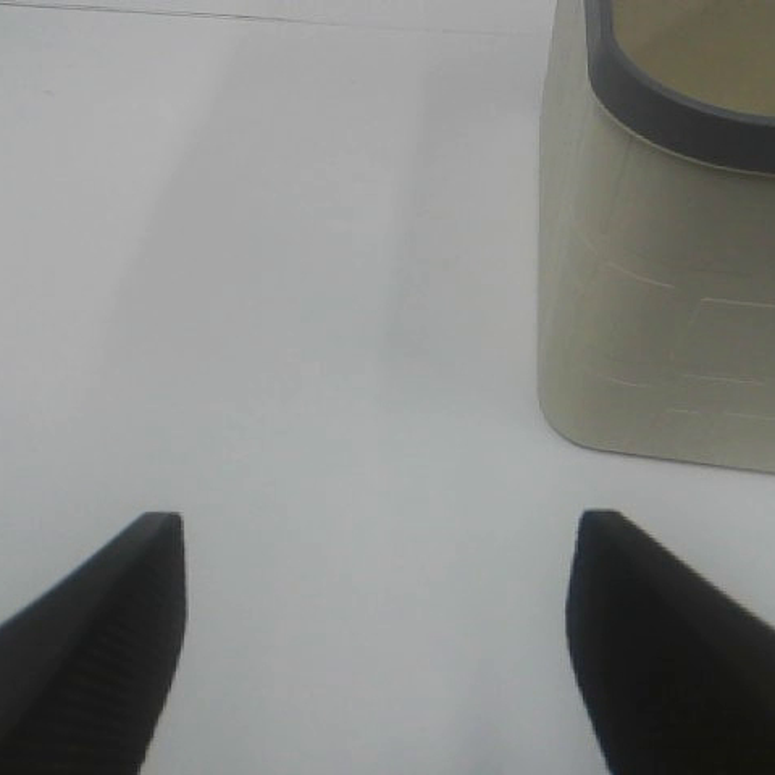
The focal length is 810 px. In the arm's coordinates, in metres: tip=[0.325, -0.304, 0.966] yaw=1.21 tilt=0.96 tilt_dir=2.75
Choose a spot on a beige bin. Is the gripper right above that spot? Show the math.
Beige bin: pixel (701, 323)
Where the gripper would land: below the picture
Gap right in the picture ≈ 0.145 m
Gap up in the picture ≈ 0.159 m
Picture right, in the arm's axes = (cos(yaw), sin(yaw)) = (cos(1.21), sin(1.21)) = (0.353, 0.936)
Picture up, in the arm's axes = (-sin(yaw), cos(yaw)) = (-0.936, 0.353)
Move = gap right × picture right + gap up × picture up = 0.145 × (0.353, 0.936) + 0.159 × (-0.936, 0.353) = (-0.098, 0.192) m
New position = tip + move = (0.325, -0.304) + (-0.098, 0.192) = (0.227, -0.112) m
Distance to move = √((-0.098)² + 0.192²) = 0.216 m
Lined up (within 0.02 m)? 0.216 ≥ 0.02, so no
